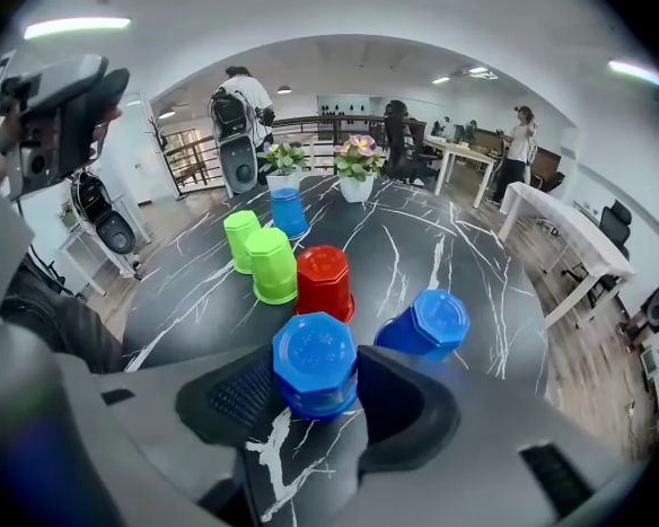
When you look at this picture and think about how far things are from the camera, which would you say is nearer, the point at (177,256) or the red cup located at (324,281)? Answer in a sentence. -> Between the point at (177,256) and the red cup located at (324,281), the one more in the foreground is the red cup located at (324,281).
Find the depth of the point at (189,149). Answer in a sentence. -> The range from the camera to the point at (189,149) is 235.1 cm.
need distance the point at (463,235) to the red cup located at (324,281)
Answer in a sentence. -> The straight-line distance between the point at (463,235) and the red cup located at (324,281) is 35.1 cm.
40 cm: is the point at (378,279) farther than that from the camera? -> no
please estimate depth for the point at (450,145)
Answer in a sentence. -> Measured from the camera, the point at (450,145) is 179.6 cm away.
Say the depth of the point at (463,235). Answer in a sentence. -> Relative to the camera, the point at (463,235) sits at a depth of 31.9 cm.
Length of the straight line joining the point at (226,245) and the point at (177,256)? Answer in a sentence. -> From the point at (226,245) to the point at (177,256) it is 11.8 cm.
